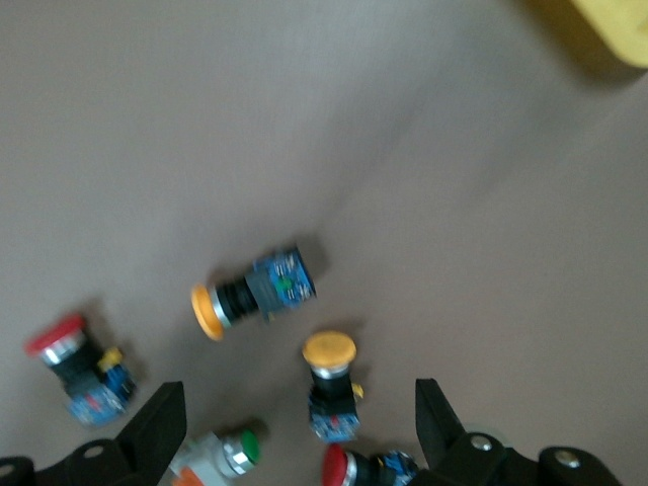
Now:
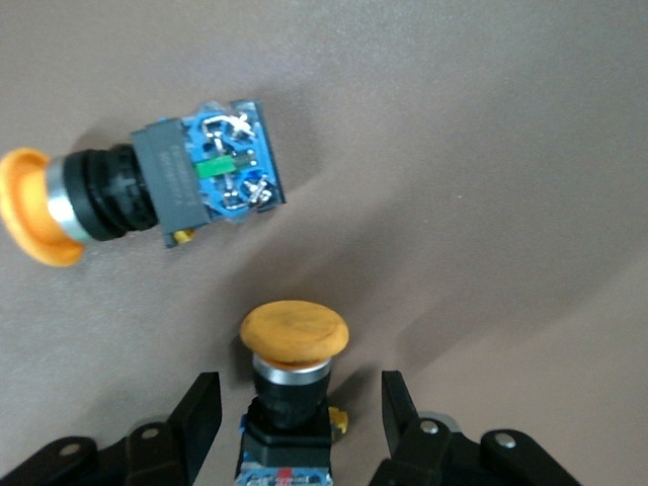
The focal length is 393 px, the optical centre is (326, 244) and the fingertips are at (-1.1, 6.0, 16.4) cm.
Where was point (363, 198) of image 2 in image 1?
[354, 278]
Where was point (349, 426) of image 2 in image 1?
[365, 393]
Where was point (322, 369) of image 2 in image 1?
[345, 369]
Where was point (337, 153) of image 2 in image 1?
[337, 257]
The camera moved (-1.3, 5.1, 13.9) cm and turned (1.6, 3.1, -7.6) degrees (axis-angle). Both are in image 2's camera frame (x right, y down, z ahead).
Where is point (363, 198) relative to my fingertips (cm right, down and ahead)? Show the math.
Same point in image 1: (354, 278)
Lens distortion: small
With the camera's turn undone = (354, 278) rotated by (-1.6, -3.1, 7.6) degrees = (327, 291)
Shift in y = 291 − 198 = 93 px
Pixels from centre = 291 − 244 = 47 px
Depth = (focal length × move down − pixels from centre × move ahead) ÷ shift = (393 × 5.1 − 47 × 13.9) ÷ 93 = (2004.3 − 653.3) ÷ 93 = 1351 ÷ 93 = 14.5 cm
Right of the camera = (x − centre x) × depth ÷ focal length = (363 − 326) × 14.5 ÷ 393 = 1.4 cm
Down from the camera = (y − centre y) × depth ÷ focal length = (198 − 244) × 14.5 ÷ 393 = -1.7 cm
Offset = (right, down, depth) − fingertips = (1.4, -1.7, 14.5) − (-1.1, 6.0, 16.4) = (2.5, -7.7, -1.9) cm
If I closed now, would that point be between the fingertips? no
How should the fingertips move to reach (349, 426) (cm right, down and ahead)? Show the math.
Same point in image 1: (365, 393)
Lens distortion: small
With the camera's turn undone = (365, 393) rotated by (-1.6, -3.1, 7.6) degrees = (323, 408)
Shift in x = 323 − 349 = -26 px
Pixels from centre = 323 − 326 = -3 px
Depth = (focal length × move right − pixels from centre × move ahead) ÷ shift = (393 × (-1.3) − (-3) × 13.9) ÷ (-26) = (-510.9 − (-41.7)) ÷ (-26) = -469.2 ÷ (-26) = 18.0 cm
Right of the camera = (x − centre x) × depth ÷ focal length = (349 − 326) × 18.0 ÷ 393 = 1.1 cm
Down from the camera = (y − centre y) × depth ÷ focal length = (426 − 244) × 18.0 ÷ 393 = 8.3 cm
Offset = (right, down, depth) − fingertips = (1.1, 8.3, 18.0) − (-1.1, 6.0, 16.4) = (2.2, 2.3, 1.6) cm
If I closed now, would that point be between the fingertips? no
